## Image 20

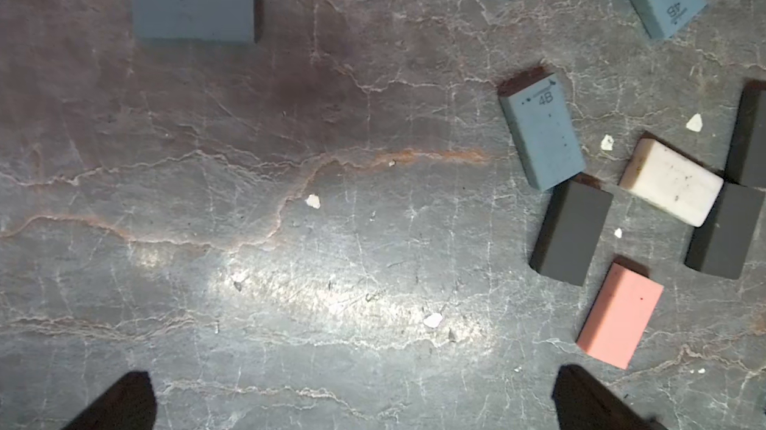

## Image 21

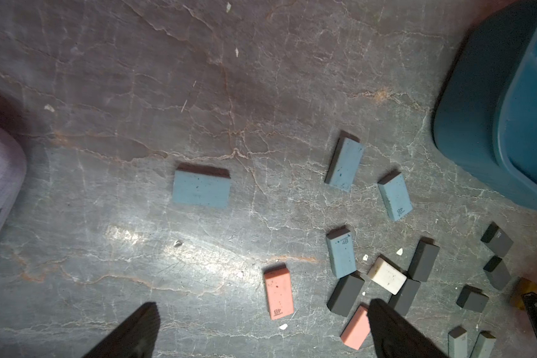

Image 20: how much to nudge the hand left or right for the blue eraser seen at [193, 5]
6.0 cm to the left
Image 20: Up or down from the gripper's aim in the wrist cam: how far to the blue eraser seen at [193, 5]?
6.6 cm up
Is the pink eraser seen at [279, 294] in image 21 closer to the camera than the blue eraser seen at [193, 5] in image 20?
No
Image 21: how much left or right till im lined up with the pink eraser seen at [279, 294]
1.7 cm to the right
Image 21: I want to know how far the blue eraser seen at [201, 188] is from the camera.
17.4 cm
